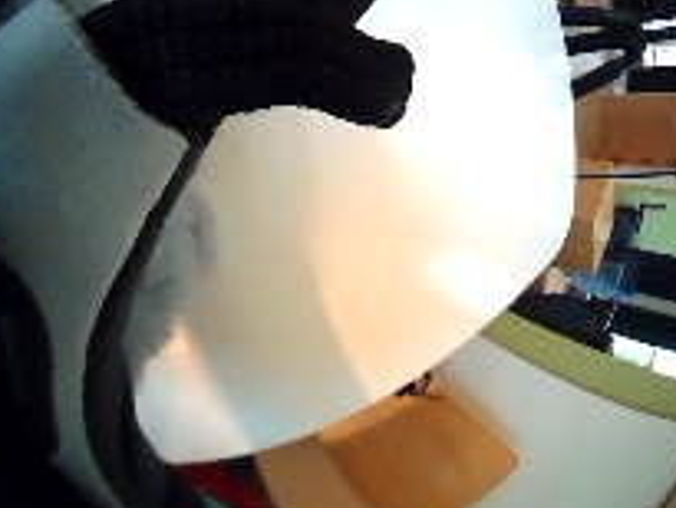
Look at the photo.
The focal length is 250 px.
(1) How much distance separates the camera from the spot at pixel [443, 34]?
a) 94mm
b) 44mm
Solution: a
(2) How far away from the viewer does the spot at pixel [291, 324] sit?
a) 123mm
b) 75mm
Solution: a
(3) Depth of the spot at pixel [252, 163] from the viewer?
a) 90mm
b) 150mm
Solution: a
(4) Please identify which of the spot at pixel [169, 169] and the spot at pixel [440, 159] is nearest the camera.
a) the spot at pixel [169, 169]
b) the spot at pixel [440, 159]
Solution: a
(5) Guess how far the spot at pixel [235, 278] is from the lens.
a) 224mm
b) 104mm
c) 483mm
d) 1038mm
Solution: b
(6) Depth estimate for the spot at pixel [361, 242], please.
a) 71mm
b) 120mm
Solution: b
